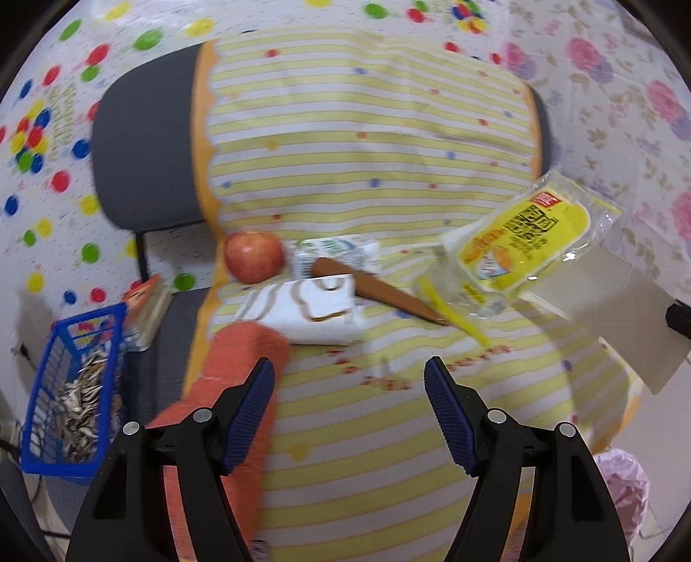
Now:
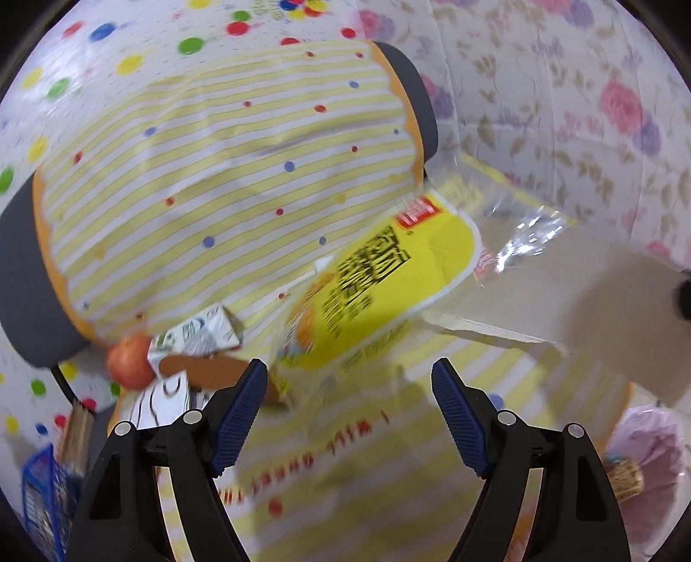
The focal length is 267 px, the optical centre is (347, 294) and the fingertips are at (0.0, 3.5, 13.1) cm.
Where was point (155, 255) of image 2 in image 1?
[330, 171]
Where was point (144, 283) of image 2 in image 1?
[305, 189]
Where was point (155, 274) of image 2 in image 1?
[320, 186]
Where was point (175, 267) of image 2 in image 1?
[340, 190]
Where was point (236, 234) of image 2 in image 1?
[396, 188]
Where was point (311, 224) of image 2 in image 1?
[446, 206]
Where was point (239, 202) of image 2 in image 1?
[410, 164]
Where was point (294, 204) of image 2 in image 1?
[443, 185]
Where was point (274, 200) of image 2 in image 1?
[432, 175]
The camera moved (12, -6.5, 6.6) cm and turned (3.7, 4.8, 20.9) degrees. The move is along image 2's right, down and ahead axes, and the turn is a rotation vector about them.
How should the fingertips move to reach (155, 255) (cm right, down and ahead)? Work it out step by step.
Match in image 1: (330, 171)
Lens distortion: too large to triangulate
Depth by eye ≈ 24.2 cm
Right of the camera ≈ -21.7 cm
Down from the camera ≈ -4.3 cm
From the fingertips = (right, down, depth) − fingertips = (-21.7, -4.3, 24.2) − (0.0, 3.5, 13.1) = (-21.7, -7.8, 11.1) cm
If I closed now, would that point be between the fingertips? no
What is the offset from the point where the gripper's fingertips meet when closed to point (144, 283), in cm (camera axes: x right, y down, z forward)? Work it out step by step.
Match in image 1: (305, 189)
Lens distortion: too large to triangulate
Depth by eye ≈ 24.5 cm
Right of the camera ≈ -23.8 cm
Down from the camera ≈ -1.3 cm
From the fingertips = (right, down, depth) − fingertips = (-23.8, -1.3, 24.5) − (0.0, 3.5, 13.1) = (-23.8, -4.8, 11.4) cm
If I closed now, would that point be between the fingertips? no
